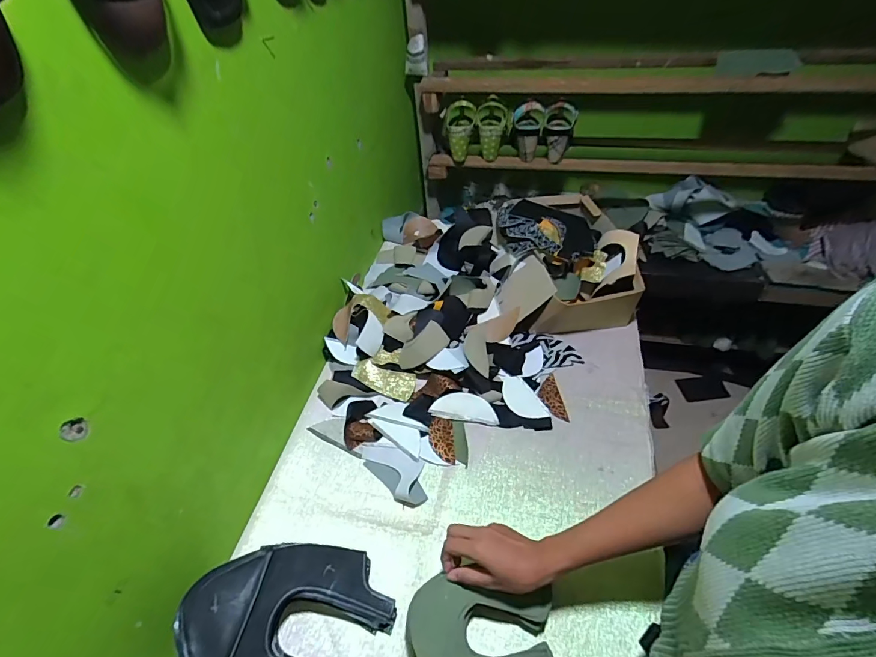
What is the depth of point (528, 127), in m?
1.044
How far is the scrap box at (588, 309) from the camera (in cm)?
89.2
